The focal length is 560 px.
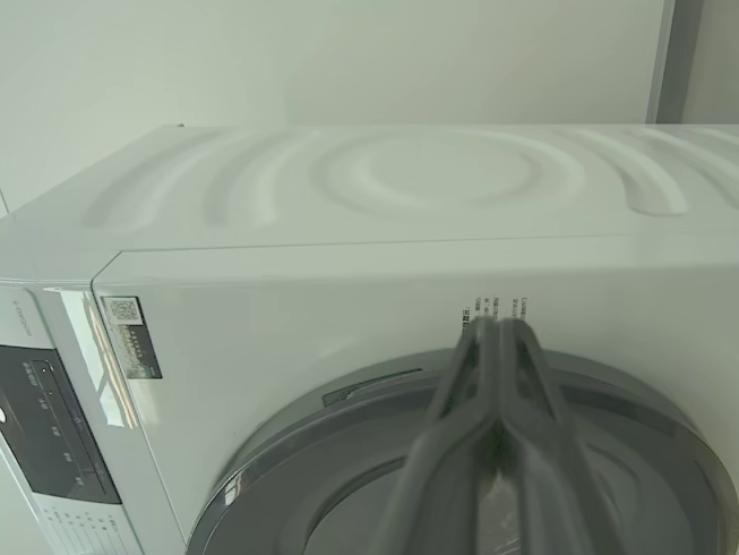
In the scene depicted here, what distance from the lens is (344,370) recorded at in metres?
0.38

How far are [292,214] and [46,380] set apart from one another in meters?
0.19

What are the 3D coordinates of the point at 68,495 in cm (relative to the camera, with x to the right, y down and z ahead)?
(-21.7, 15.9, 44.5)

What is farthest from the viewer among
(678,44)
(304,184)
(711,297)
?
(678,44)

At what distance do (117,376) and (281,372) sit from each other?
0.10 metres

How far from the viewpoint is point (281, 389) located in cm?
39.0

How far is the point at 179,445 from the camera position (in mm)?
417

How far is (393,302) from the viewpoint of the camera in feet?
1.17

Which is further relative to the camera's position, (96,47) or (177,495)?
(96,47)

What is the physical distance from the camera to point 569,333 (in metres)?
0.35

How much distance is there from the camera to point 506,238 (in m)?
0.40

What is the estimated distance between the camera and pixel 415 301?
1.160ft

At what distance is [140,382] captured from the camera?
0.39m

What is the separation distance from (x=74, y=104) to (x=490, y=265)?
751mm

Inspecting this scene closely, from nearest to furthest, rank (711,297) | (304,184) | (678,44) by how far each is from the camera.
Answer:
(711,297), (304,184), (678,44)

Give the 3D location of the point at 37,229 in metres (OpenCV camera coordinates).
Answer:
(-0.226, -0.033, 0.429)

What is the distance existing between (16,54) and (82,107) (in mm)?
101

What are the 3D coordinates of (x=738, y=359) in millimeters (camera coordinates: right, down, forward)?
(259, 59, 357)

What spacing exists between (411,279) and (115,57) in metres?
0.69

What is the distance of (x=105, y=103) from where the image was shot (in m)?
0.87

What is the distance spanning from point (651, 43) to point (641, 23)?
1.33 inches

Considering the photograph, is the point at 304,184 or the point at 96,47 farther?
the point at 96,47
